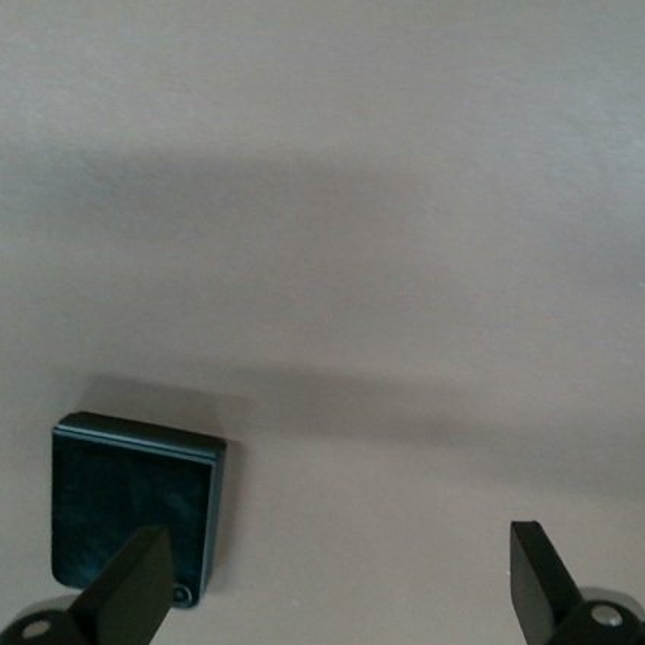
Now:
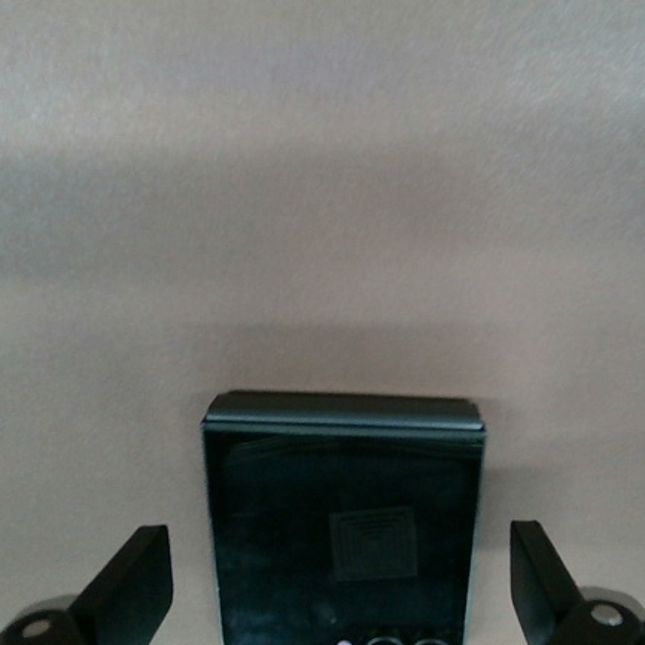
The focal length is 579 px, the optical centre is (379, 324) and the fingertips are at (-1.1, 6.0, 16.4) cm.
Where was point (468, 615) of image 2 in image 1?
[203, 571]
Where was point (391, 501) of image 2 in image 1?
[161, 493]
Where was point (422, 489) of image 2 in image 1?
[178, 487]
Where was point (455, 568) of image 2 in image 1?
[195, 539]
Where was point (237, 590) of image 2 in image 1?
[63, 537]
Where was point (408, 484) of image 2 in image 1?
[170, 484]
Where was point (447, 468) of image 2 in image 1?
[192, 477]
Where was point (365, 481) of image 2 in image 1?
[146, 479]
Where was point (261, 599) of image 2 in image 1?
[78, 544]
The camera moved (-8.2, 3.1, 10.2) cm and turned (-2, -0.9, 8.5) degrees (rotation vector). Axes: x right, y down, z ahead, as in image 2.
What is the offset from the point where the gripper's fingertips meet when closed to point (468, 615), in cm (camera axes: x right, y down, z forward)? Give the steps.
Same point in image 1: (203, 571)
Lens distortion: small
Without the rotation = (203, 571) rotated by (2, 0.9, -8.5) degrees = (252, 569)
Disparity in x = 252 - 468 = -216 px
Pixels from centre = 252 - 379 = -127 px
Depth = (focal length * move right - pixels from centre * move ahead) / disparity = (579 * (-8.2) - (-127) * 10.2) / (-216) = (-4747.8 - (-1295.4)) / (-216) = -3452.4 / (-216) = 16.0 cm
Right of the camera = (x - centre x) * depth / focal length = (468 - 379) * 16.0 / 579 = 2.5 cm
Down from the camera = (y - centre y) * depth / focal length = (615 - 324) * 16.0 / 579 = 8.0 cm
Offset = (right, down, depth) - fingertips = (2.5, 8.0, 16.0) - (-1.1, 6.0, 16.4) = (3.6, 2.0, -0.4) cm
Between the fingers? no
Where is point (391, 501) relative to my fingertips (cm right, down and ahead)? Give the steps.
Same point in image 1: (161, 493)
Lens distortion: small
Without the rotation = (161, 493) rotated by (2, 0.9, -8.5) degrees = (199, 500)
Disparity in x = 199 - 391 = -192 px
Pixels from centre = 199 - 379 = -180 px
Depth = (focal length * move right - pixels from centre * move ahead) / disparity = (579 * (-8.2) - (-180) * 10.2) / (-192) = (-4747.8 - (-1836)) / (-192) = -2911.8 / (-192) = 15.2 cm
Right of the camera = (x - centre x) * depth / focal length = (391 - 379) * 15.2 / 579 = 0.3 cm
Down from the camera = (y - centre y) * depth / focal length = (501 - 324) * 15.2 / 579 = 4.6 cm
Offset = (right, down, depth) - fingertips = (0.3, 4.6, 15.2) - (-1.1, 6.0, 16.4) = (1.4, -1.4, -1.2) cm
Between the fingers? maybe
